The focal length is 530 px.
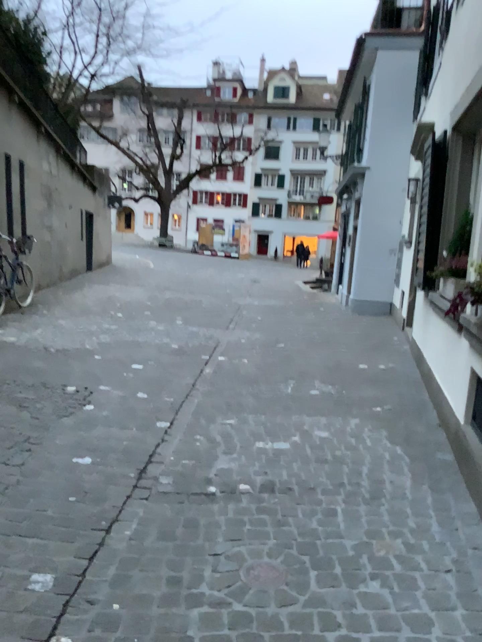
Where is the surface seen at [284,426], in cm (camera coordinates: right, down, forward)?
(30, 78, 366)

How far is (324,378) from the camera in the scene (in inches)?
187

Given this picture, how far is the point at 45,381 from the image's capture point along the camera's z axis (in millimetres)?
4418

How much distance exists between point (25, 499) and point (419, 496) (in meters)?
1.92

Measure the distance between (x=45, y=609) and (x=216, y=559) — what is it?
25.5 inches

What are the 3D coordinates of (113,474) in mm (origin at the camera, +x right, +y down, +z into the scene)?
(-683, 861, 2859)

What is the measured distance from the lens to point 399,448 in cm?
328

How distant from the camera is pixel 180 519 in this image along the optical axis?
7.99 feet

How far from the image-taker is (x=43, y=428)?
3.40 metres

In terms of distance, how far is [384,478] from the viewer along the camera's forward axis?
112 inches

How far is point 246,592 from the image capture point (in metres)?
1.93

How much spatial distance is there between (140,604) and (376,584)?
86cm

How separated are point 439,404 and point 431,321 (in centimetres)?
94

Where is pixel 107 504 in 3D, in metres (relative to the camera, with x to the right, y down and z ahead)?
(-0.63, 0.91, 2.54)

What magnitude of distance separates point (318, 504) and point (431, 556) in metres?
0.59

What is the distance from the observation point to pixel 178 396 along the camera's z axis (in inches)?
167

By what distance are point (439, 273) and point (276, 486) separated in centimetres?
258

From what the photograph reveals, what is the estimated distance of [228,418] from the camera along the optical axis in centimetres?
380
